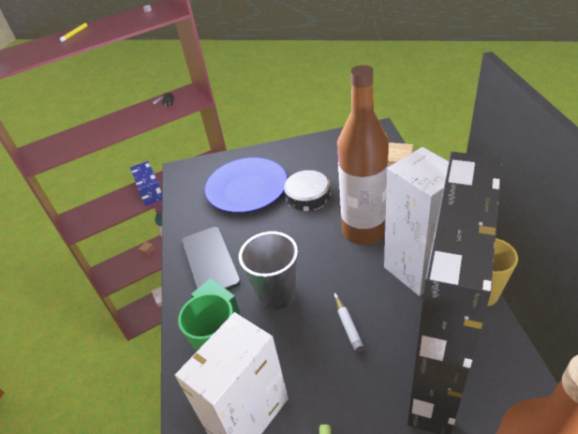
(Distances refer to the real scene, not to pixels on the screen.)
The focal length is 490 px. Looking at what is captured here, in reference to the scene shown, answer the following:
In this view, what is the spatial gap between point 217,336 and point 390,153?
48.9 cm

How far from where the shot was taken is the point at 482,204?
45.8 centimetres

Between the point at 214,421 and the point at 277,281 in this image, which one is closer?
the point at 214,421

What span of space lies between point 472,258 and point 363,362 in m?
0.31

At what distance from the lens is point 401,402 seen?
62.5 centimetres

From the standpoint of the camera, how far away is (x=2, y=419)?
1702 millimetres

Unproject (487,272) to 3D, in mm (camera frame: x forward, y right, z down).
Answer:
(401, 164, 46)

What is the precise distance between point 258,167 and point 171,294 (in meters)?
0.33

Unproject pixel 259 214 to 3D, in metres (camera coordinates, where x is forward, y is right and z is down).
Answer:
(0.911, -0.056, -0.005)

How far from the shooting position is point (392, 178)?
0.65 m

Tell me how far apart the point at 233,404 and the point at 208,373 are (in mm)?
46

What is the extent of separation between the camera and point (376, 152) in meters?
0.70

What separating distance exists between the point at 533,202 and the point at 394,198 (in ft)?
1.50

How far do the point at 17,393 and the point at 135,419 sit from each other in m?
0.48

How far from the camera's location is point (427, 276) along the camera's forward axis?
405mm

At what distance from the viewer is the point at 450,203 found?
0.46 meters

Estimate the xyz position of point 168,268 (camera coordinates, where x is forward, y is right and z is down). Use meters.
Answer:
(0.839, -0.207, 0.088)

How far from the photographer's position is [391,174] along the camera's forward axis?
64.5 cm

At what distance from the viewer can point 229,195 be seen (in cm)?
95.3
